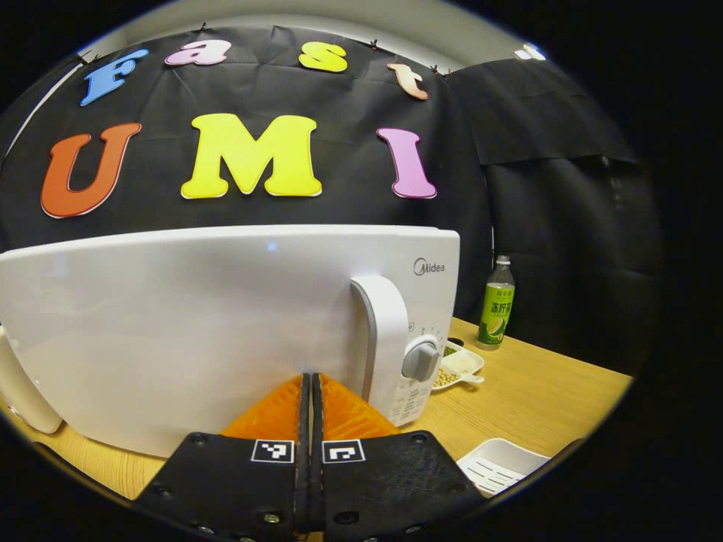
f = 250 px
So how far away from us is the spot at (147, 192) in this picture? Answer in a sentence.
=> Seen from the camera, the spot at (147, 192) lies at a depth of 358 mm.
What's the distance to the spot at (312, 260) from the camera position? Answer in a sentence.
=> The scene depth at the spot at (312, 260) is 127 mm.
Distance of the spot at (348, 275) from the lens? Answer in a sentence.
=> The camera's distance to the spot at (348, 275) comes out to 139 mm.
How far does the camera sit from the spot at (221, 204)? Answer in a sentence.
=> The range from the camera to the spot at (221, 204) is 463 mm.
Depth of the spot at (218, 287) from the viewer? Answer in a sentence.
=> The spot at (218, 287) sits 105 mm from the camera.
